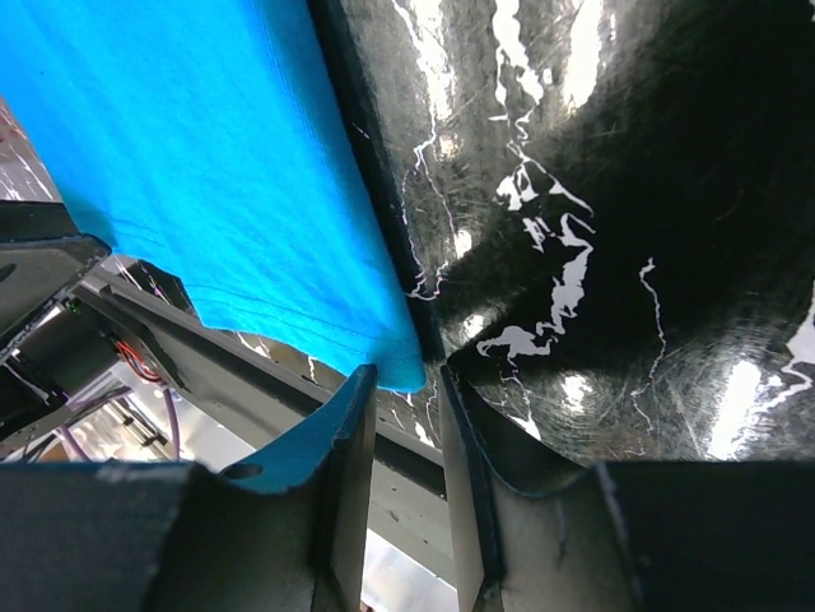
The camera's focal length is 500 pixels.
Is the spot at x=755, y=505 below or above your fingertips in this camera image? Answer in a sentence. The spot at x=755, y=505 appears below the fingertips in the camera image.
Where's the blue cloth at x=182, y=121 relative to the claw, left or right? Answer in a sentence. For alignment with the blue cloth at x=182, y=121, the direction of travel is left.
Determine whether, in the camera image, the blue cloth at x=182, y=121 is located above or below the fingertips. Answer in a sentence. The blue cloth at x=182, y=121 appears above the fingertips in the camera image.
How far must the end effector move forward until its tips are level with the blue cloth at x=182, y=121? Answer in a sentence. The remaining forward travel before the fingers are even with the blue cloth at x=182, y=121 is 45 mm.
